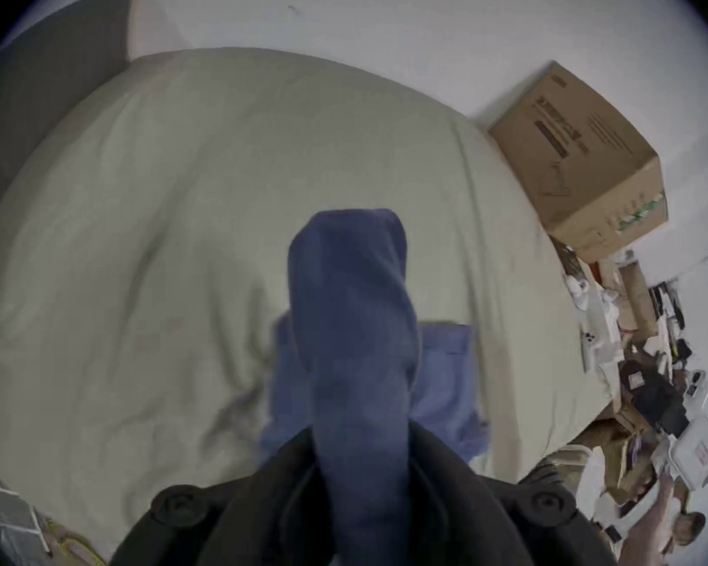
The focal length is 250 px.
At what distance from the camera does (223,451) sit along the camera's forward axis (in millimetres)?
166

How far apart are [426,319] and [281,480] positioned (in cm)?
27.3

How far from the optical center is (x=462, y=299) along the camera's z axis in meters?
0.343

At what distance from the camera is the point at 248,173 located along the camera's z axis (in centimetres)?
30.3

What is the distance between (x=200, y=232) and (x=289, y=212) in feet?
0.361

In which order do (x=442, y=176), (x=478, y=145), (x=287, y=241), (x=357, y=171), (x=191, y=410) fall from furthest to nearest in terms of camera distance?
1. (x=478, y=145)
2. (x=442, y=176)
3. (x=357, y=171)
4. (x=287, y=241)
5. (x=191, y=410)

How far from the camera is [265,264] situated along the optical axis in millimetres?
257

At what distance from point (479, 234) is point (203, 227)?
45.2 cm

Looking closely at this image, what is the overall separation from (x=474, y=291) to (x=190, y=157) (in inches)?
18.67

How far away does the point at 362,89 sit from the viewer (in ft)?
1.868

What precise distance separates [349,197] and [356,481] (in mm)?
339

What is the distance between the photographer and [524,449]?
0.906 ft

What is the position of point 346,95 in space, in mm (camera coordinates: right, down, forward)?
(-23, -474, 514)

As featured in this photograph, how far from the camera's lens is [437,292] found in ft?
1.079

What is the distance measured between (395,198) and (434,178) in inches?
5.59

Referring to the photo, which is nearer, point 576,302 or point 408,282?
point 408,282

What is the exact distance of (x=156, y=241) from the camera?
22.1 centimetres

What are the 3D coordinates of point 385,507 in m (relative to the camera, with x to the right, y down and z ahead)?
(0.009, 0.071, 0.057)

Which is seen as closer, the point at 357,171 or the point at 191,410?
the point at 191,410

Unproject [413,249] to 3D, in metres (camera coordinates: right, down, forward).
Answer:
(0.084, -0.049, 0.345)

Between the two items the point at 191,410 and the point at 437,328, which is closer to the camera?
the point at 191,410

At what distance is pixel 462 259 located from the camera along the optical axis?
38.1cm

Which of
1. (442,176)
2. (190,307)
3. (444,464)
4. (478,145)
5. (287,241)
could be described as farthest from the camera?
(478,145)
